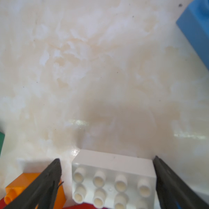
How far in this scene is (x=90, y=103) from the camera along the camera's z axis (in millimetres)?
104

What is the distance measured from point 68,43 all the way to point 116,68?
47 millimetres

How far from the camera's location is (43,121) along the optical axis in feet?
0.392

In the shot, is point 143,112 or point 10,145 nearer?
point 143,112

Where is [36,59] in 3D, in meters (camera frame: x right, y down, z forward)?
(-0.064, -0.039, 0.111)

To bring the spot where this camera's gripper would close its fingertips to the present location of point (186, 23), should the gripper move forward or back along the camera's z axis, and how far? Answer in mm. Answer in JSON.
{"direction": "back", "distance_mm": 23}

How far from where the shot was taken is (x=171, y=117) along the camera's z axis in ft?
0.297

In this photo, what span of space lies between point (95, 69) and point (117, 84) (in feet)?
0.074

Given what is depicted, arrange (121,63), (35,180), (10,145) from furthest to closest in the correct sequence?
(10,145), (121,63), (35,180)

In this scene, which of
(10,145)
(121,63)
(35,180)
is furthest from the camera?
(10,145)

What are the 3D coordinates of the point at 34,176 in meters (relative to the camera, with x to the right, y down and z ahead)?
(-0.073, 0.070, 0.126)

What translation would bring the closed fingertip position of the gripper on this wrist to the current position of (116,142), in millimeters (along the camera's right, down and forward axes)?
(8, -17, 8)

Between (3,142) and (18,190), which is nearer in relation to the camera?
(18,190)

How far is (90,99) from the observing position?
0.342 feet

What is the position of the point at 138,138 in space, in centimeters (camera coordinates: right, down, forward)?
(2.9, 2.6, 9.9)

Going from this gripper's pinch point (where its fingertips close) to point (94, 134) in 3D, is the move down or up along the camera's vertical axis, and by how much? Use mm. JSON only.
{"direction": "up", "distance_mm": 23}

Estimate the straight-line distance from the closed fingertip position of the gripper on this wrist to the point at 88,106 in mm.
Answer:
50

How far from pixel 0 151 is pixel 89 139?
11.0 cm

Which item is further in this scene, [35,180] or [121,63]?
[121,63]

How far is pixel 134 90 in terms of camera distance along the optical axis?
94mm

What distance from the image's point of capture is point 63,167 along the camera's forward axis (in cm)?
12.1

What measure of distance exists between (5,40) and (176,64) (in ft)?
0.517

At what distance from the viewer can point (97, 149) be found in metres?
0.110

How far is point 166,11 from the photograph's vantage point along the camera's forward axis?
0.266 feet

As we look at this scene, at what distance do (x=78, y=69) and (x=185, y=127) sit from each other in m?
0.098

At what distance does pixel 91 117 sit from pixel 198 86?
0.087 m

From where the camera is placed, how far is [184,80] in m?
0.085
